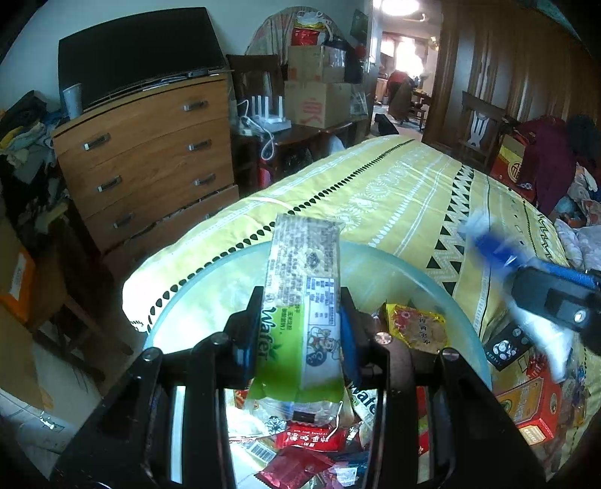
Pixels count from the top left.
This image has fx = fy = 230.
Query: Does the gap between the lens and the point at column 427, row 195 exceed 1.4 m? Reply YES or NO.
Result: NO
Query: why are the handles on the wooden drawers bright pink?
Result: they aren't pink, the drawer handles are dark.
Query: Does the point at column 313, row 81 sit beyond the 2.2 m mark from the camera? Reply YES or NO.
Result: NO
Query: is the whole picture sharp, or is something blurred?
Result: most of it is fairly clear, but the blue and black thing on the right side is smeared by motion blur.
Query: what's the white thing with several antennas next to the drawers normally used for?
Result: it looks like a wifi router, which is normally used to give devices an internet connection.
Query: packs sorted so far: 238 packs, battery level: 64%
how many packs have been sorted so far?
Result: 238 packs have been sorted so far.
